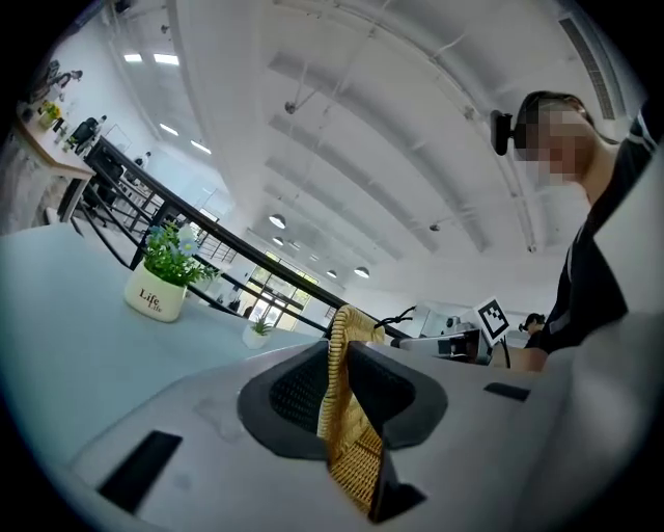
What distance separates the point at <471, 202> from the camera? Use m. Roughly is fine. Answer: Approximately 2.27 m.
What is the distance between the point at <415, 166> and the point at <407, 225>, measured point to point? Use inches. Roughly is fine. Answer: Approximately 67 in.
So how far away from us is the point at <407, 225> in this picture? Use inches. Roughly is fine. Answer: Approximately 147 in.
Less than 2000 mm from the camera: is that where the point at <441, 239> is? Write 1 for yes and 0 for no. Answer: 0
